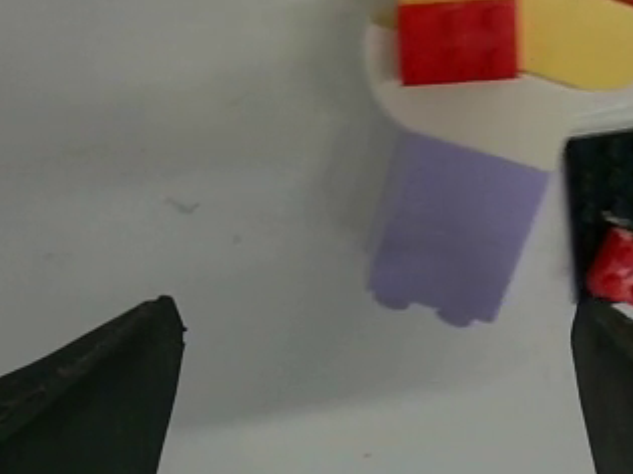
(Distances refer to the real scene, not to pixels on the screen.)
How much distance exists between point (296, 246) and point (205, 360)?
44 millimetres

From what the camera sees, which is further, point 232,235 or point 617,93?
point 232,235

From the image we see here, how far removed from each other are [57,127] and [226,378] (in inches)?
3.23

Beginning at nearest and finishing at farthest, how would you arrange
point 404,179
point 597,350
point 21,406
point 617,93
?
point 21,406, point 597,350, point 404,179, point 617,93

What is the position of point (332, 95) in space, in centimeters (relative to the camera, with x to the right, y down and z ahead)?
(0.4, -3.5, 19.7)

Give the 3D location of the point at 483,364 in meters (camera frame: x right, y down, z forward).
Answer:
(0.047, 0.036, 0.221)

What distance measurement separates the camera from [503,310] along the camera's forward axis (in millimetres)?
214

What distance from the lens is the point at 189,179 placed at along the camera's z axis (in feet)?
0.686

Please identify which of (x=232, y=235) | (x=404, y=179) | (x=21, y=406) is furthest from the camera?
(x=232, y=235)

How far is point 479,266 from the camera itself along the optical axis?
174 mm

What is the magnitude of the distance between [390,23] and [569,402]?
0.415ft

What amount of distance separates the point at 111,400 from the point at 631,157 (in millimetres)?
138

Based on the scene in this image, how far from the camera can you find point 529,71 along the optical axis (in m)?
0.154

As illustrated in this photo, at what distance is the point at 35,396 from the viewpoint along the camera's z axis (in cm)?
10.2

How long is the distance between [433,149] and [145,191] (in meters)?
0.083

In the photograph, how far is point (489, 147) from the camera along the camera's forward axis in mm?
163

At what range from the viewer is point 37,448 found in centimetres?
9.8

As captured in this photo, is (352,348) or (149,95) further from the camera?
(352,348)

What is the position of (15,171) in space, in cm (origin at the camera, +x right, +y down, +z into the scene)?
(-7.7, -1.7, 21.2)

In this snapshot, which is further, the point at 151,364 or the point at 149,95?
the point at 149,95

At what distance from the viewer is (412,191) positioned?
6.67 inches

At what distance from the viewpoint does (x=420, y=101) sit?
6.32 inches

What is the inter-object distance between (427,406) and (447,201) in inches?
3.20
